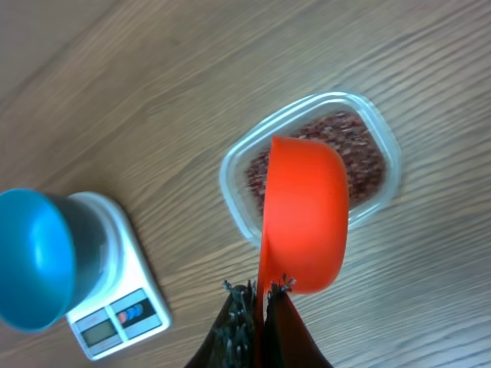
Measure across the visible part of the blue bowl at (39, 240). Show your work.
Real size ≈ 16.5 cm
Opposite edges: (28, 331), (45, 194)
Size in pixels = √((45 − 28)² + (331 − 194)²) = 138 px
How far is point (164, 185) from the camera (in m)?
0.44
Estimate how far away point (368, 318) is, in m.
0.35
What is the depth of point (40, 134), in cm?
51.5
